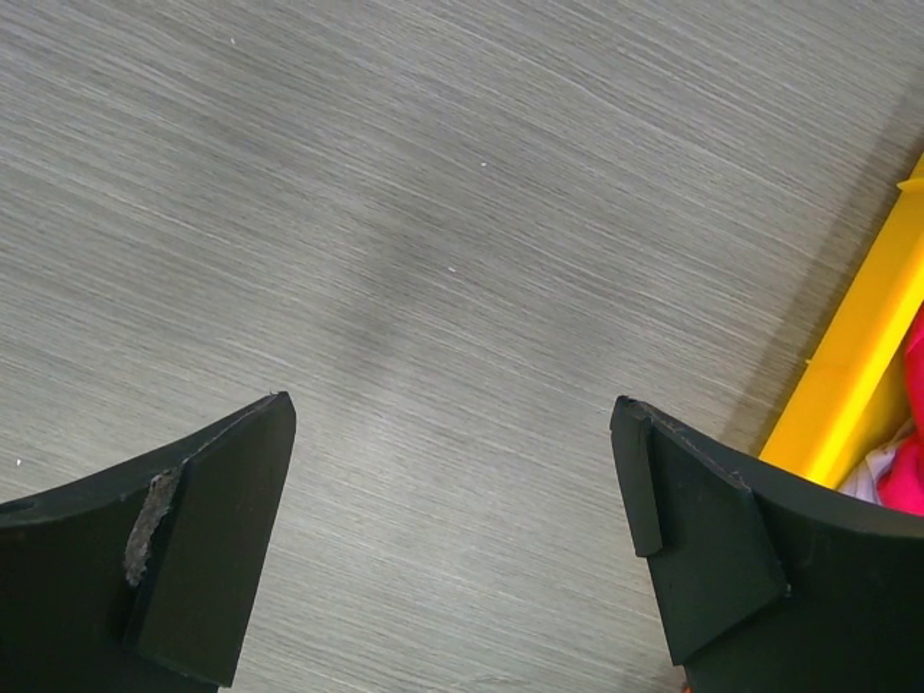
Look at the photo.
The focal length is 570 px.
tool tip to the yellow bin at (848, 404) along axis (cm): 9
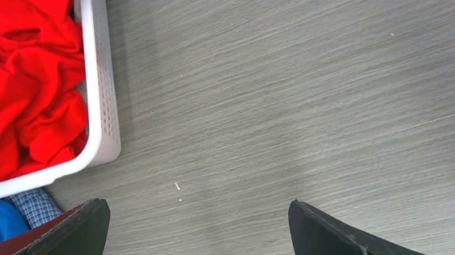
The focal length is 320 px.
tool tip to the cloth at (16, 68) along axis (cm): 20
